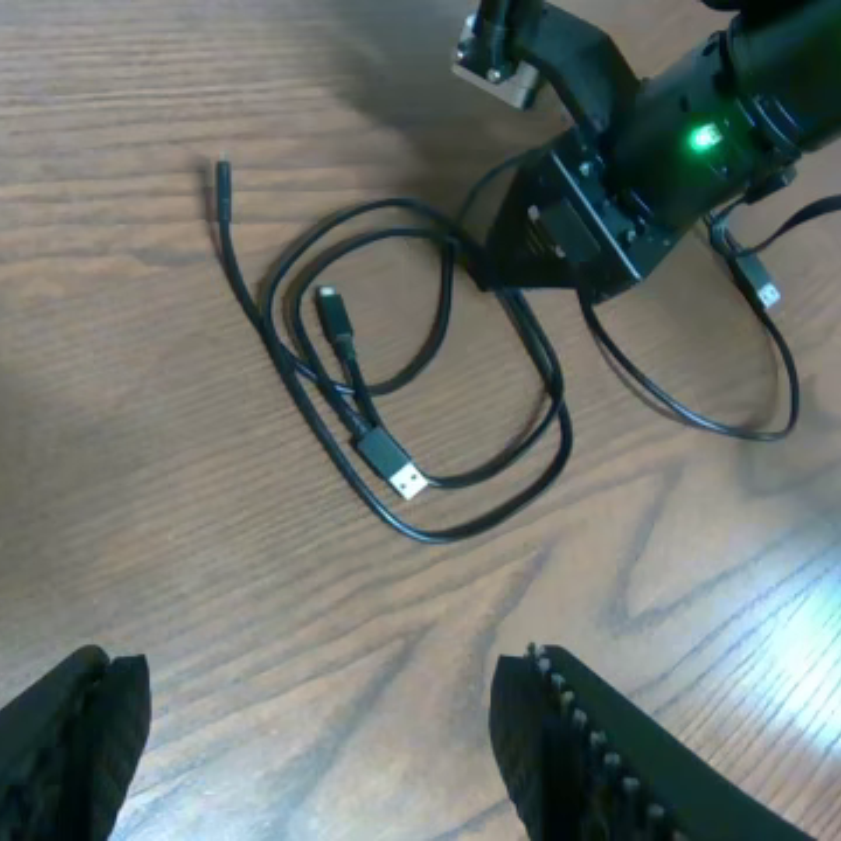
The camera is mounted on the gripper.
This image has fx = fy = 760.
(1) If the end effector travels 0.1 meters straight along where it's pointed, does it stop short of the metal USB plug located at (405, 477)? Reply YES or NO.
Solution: YES.
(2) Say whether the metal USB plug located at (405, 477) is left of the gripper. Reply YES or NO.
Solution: NO.
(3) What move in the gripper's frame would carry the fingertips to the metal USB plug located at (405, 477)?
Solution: 0.035 meters to the right, then 0.094 meters down, then 0.214 meters forward.
